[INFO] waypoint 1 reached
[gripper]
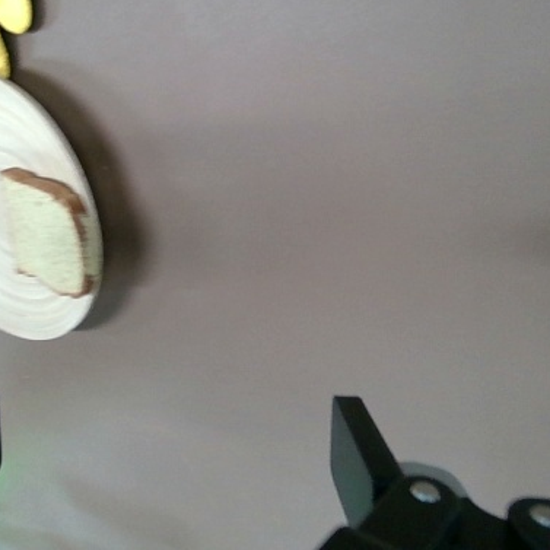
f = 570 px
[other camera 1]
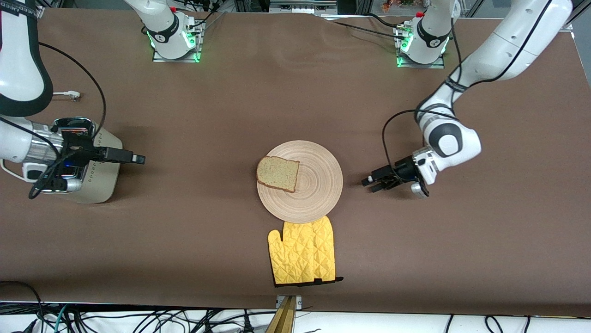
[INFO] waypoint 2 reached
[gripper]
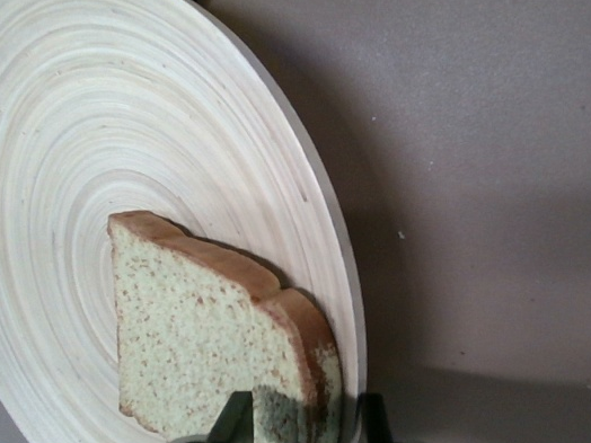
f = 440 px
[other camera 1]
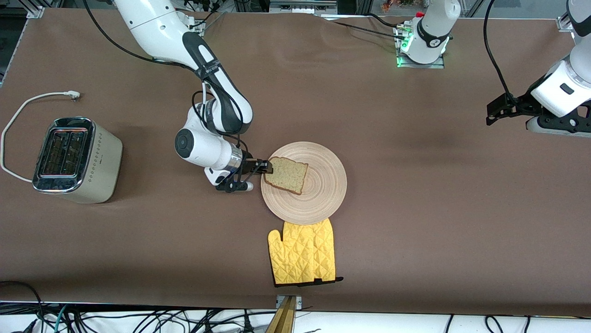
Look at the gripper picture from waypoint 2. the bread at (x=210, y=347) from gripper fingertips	5 cm
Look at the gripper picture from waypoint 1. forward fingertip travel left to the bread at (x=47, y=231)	38 cm
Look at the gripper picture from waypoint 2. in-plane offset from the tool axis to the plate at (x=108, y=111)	10 cm to the left, then 13 cm up
